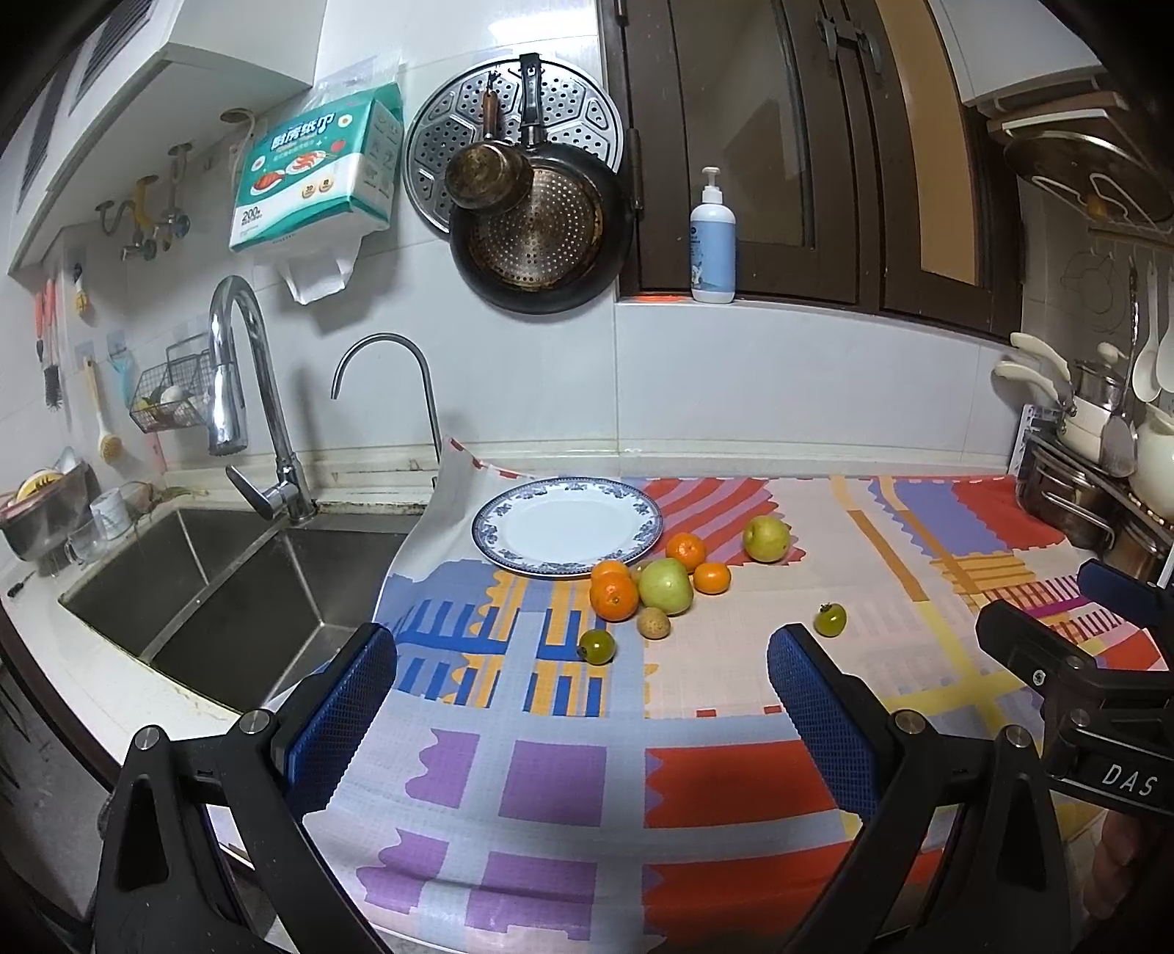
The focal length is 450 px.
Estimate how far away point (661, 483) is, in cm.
60.9
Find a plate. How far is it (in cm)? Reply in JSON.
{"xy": [552, 528], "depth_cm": 52.5}
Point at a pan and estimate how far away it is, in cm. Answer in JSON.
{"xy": [544, 256], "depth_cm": 47.2}
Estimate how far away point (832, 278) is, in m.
0.530
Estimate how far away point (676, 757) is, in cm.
25.5
